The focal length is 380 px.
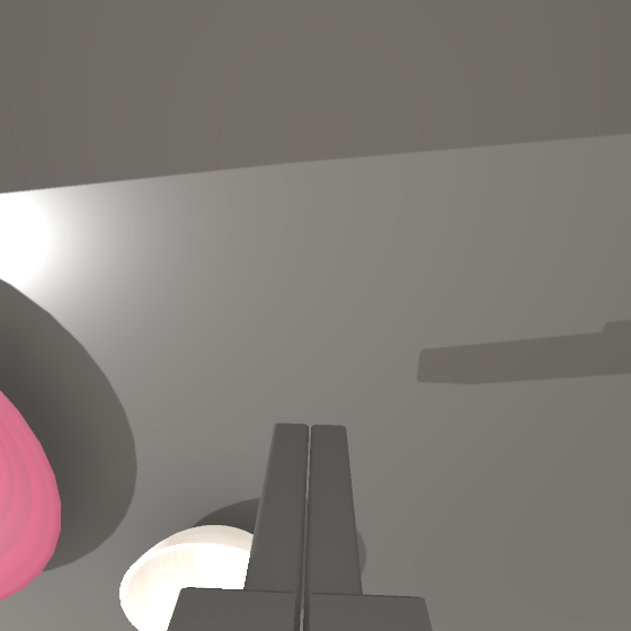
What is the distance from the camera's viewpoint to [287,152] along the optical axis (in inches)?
5.12

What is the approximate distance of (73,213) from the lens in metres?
0.14

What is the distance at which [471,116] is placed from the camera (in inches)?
4.94

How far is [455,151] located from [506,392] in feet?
0.34

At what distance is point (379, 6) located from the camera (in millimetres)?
115

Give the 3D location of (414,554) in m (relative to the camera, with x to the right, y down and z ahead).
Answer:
(0.053, 0.129, 0.205)

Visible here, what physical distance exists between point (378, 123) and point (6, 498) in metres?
0.23

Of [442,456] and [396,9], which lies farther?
[442,456]

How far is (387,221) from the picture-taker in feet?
0.45

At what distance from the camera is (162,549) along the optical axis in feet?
0.55

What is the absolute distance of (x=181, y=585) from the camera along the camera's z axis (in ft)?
0.68

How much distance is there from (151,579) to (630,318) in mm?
252

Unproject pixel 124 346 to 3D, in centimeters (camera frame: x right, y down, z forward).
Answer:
(-8.0, 1.3, 15.9)

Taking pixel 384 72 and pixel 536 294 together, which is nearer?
pixel 384 72

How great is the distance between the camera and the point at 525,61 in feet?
0.39

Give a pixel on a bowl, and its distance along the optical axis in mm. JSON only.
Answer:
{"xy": [183, 569], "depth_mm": 205}

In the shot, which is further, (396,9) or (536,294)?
(536,294)

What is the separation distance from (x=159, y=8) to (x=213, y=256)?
77 mm
